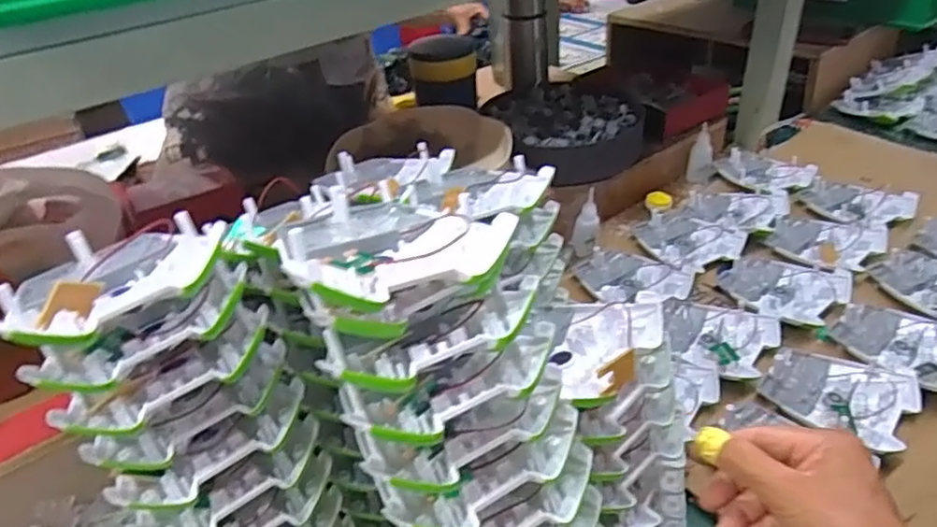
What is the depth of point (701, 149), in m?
0.85
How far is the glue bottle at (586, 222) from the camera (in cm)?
74.1
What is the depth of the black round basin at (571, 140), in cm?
86.4
